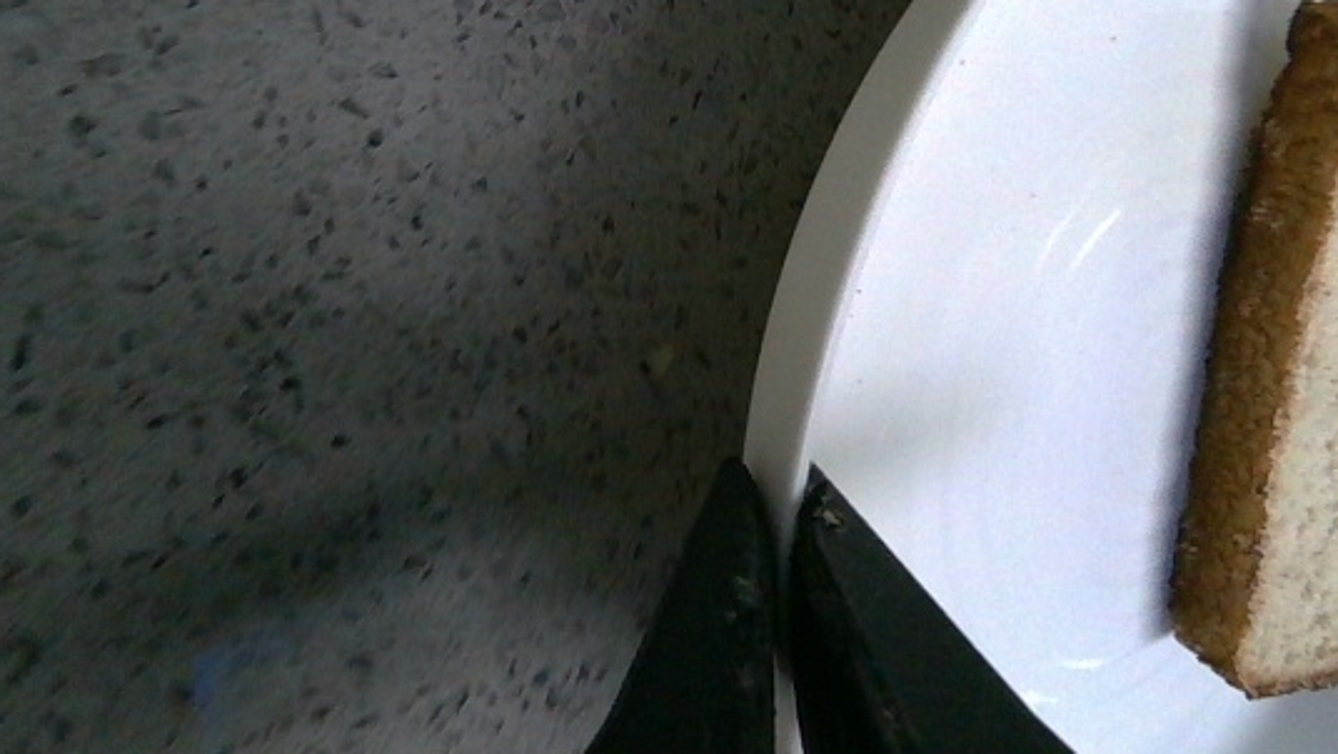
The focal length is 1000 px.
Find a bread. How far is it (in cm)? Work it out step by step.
Pixel: (1321, 530)
Edges: (1316, 3), (1316, 685)
Span in pixels = 685 - 3 = 682 px
Actual span ≈ 10.9 cm
Distance = focal length * actual span / span in pixels = 1000 * 10.9 / 682 = 16.0 cm
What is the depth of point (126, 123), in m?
0.094
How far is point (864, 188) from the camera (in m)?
0.087
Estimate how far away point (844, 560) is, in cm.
8.3
